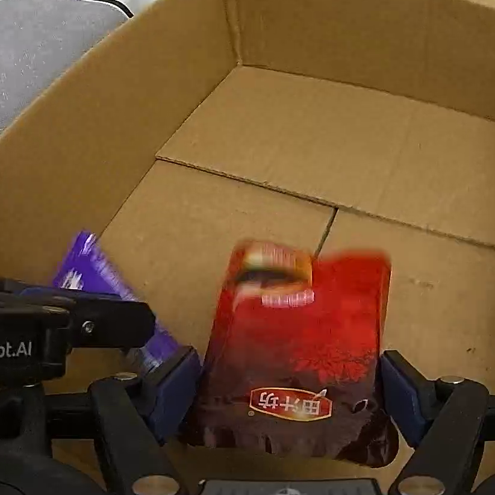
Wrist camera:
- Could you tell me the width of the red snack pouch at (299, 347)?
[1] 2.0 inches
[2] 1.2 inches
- 1
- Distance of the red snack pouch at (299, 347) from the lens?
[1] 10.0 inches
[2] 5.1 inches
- 2
